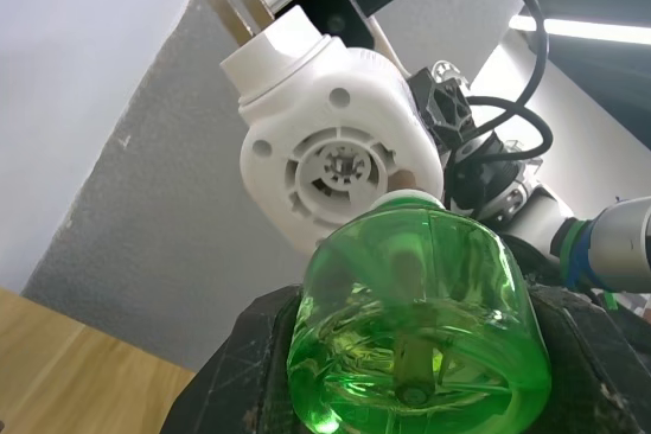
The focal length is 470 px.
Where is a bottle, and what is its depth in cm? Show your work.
Position in the image: (412, 330)
Edges: (287, 369), (528, 295)
Size in pixels = sqrt((528 - 287)^2 + (369 - 295)^2) = 252 px
Real size ≈ 4.2 cm
Distance = focal length * real size / size in pixels = 470 * 4.2 / 252 = 7.8 cm
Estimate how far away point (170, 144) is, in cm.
57.4
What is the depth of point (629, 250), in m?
0.28
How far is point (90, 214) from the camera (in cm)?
56.9
